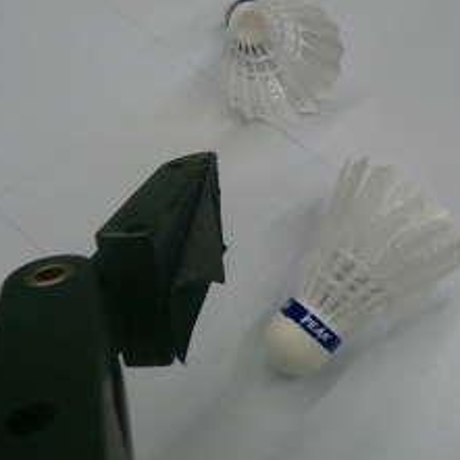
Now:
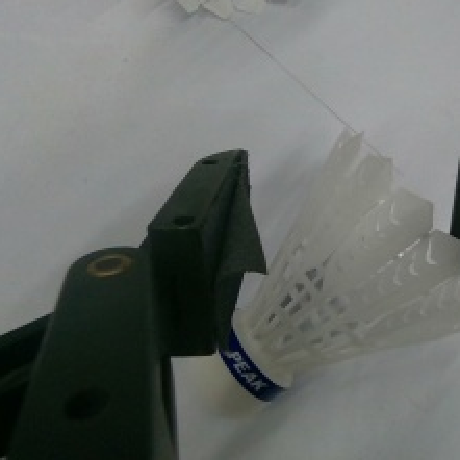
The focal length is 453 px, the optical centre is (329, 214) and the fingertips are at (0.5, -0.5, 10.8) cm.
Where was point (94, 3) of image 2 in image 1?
[186, 115]
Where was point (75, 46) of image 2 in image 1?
[173, 140]
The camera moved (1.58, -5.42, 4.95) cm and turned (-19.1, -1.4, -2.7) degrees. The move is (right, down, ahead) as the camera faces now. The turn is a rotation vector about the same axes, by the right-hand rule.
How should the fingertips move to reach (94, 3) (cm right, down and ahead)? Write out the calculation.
Match in image 1: (186, 115)
Lens distortion: small
With the camera's turn undone = (186, 115) rotated by (19.1, 1.4, 2.7) degrees = (188, -69)
Shift in x = 188 - 94 = 94 px
Pixels from centre = 188 - 329 = -141 px
Depth = (focal length * move right - pixels from centre * move ahead) / shift = (453 * 1.58 - (-141) * 4.95) / 94 = (715.74 - (-697.95)) / 94 = 1413.69 / 94 = 15.0 cm
Right of the camera: about -7.9 cm
Down from the camera: about -7.1 cm
From the fingertips = (right, down, depth) - fingertips = (-7.9, -7.1, 15.0) - (0.5, -0.5, 10.8) = (-8.4, -6.6, 4.2) cm
If I closed now, would that point be between the fingertips? no
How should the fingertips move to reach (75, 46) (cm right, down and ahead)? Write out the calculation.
Match in image 1: (173, 140)
Lens distortion: small
With the camera's turn undone = (173, 140) rotated by (19.1, 1.4, 2.7) degrees = (175, -38)
Shift in x = 175 - 75 = 100 px
Pixels from centre = 175 - 329 = -154 px
Depth = (focal length * move right - pixels from centre * move ahead) / shift = (453 * 1.58 - (-154) * 4.95) / 100 = (715.74 - (-762.3)) / 100 = 1478.04 / 100 = 14.8 cm
Right of the camera = (x - centre x) * depth / focal length = (75 - 329) * 14.8 / 453 = -8.3 cm
Down from the camera = (y - centre y) * depth / focal length = (46 - 214) * 14.8 / 453 = -5.5 cm
From the fingertips = (right, down, depth) - fingertips = (-8.3, -5.5, 14.8) - (0.5, -0.5, 10.8) = (-8.8, -5.0, 4.0) cm
If I closed now, would that point be between the fingertips? no
